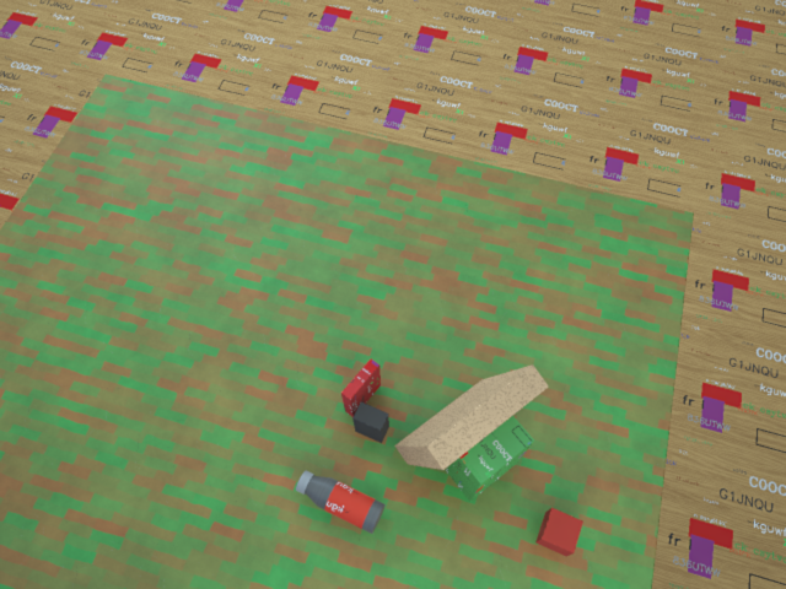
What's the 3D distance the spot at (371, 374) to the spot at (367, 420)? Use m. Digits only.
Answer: 0.063
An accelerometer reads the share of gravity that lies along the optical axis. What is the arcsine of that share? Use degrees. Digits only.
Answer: 63
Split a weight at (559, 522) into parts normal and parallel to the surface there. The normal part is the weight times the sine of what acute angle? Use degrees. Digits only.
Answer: 90
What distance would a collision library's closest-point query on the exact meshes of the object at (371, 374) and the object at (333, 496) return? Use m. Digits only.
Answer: 0.096
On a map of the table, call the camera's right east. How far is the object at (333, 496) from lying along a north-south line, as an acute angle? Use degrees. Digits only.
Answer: 65
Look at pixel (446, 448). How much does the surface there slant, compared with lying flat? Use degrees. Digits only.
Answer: 18
